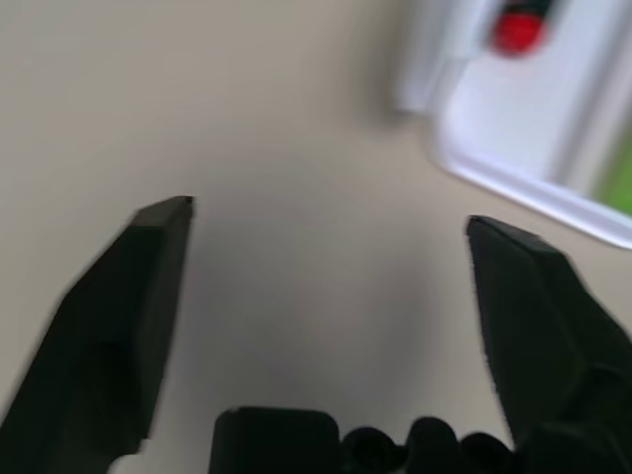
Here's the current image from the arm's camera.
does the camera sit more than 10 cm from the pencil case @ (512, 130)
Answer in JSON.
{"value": true}

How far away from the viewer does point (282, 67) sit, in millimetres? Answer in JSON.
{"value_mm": 199}

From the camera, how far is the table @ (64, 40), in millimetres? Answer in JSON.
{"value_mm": 212}

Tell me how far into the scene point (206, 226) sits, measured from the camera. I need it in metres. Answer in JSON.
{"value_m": 0.189}

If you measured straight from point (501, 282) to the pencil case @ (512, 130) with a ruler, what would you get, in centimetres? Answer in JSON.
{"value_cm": 9.4}

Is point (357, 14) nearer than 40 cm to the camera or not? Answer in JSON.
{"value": true}

